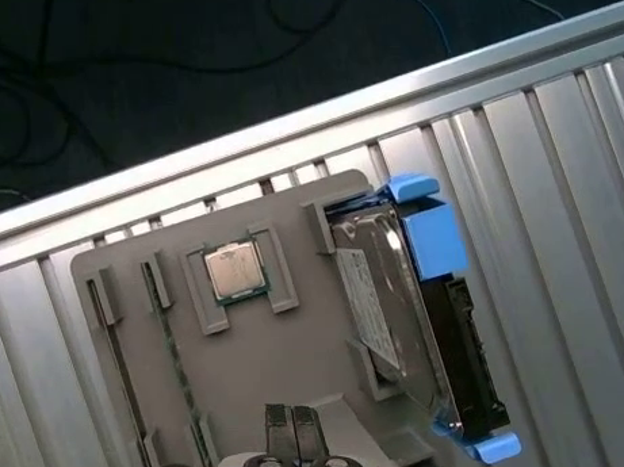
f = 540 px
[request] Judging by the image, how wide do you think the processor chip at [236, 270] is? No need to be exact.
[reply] About 3 centimeters
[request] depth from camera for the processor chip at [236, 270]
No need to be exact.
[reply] About 35 centimeters
